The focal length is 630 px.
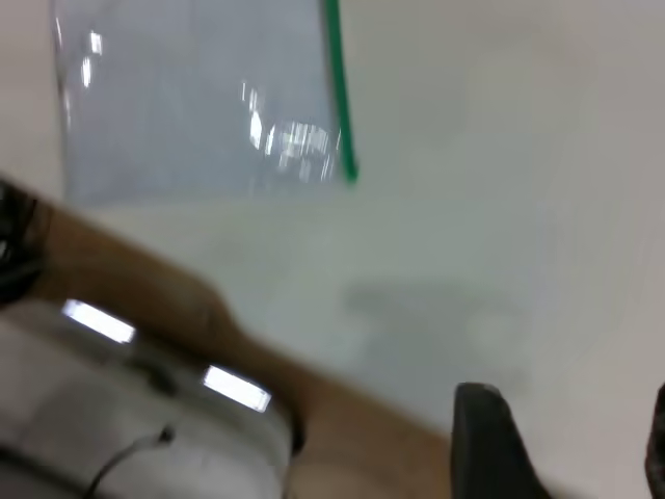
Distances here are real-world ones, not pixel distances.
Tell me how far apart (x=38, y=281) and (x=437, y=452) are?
99.2 cm

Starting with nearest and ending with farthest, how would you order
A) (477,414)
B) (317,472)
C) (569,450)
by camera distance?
(477,414)
(569,450)
(317,472)

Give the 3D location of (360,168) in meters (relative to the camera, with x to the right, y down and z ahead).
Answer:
(0.028, -0.072, 0.529)

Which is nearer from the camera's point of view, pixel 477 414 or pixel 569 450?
pixel 477 414

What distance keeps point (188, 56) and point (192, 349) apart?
1.016m

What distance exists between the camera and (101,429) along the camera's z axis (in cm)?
82.3

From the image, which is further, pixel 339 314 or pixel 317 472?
pixel 317 472

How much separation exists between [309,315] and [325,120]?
0.164 metres

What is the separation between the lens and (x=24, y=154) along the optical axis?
532 mm

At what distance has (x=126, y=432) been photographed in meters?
0.825

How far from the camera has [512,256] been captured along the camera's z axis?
525mm

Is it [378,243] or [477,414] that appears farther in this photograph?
[378,243]

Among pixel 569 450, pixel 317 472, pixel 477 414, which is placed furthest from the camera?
pixel 317 472

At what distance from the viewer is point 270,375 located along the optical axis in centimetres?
145.1

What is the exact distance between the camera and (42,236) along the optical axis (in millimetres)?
1457

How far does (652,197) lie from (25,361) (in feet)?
2.462

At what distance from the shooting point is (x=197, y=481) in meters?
0.849

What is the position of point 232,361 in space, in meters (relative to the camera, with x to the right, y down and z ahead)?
(-0.217, 0.244, 1.452)

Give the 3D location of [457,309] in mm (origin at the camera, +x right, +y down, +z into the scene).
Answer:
(109, 45, 525)

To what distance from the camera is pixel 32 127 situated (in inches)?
20.99

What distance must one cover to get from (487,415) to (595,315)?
18.02 inches

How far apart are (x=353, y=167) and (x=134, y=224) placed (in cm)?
18.9

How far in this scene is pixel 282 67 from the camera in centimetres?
53.1
